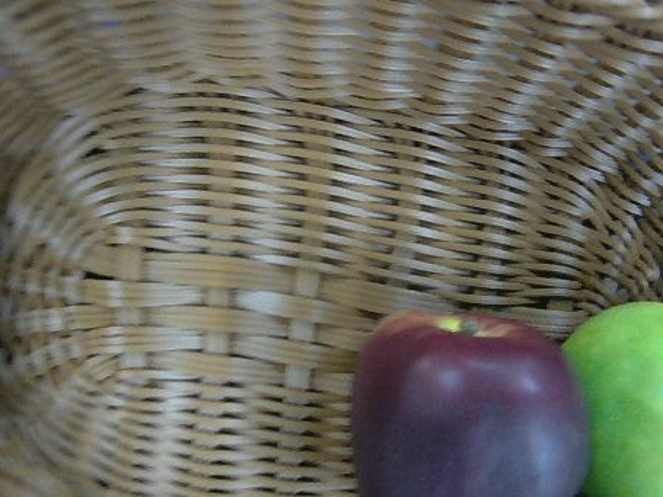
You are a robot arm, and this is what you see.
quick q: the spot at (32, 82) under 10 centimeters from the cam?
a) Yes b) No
b
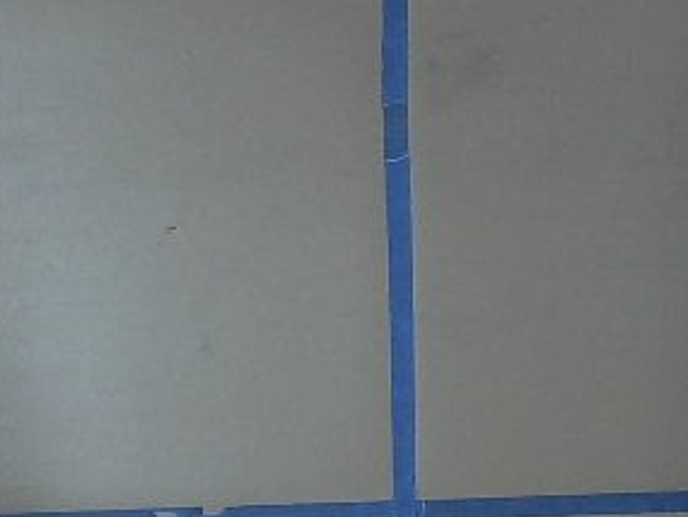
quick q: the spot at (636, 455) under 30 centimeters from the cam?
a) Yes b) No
b
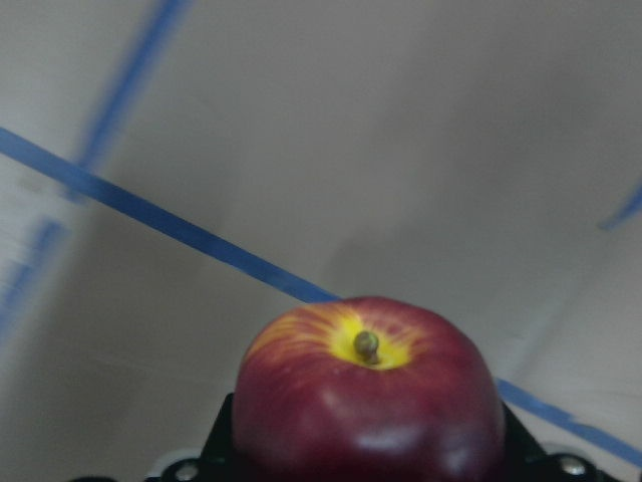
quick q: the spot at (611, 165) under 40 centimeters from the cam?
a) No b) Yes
b
